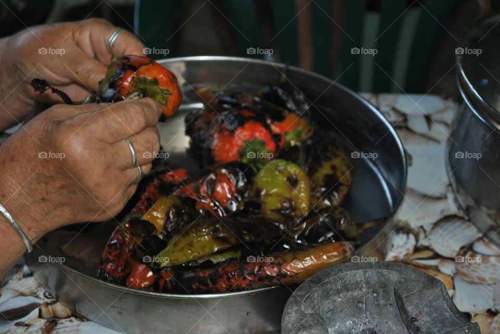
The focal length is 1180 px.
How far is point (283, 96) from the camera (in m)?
0.99
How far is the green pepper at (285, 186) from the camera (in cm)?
88.8
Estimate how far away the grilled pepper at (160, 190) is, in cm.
90.6
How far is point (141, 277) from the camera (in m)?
0.84
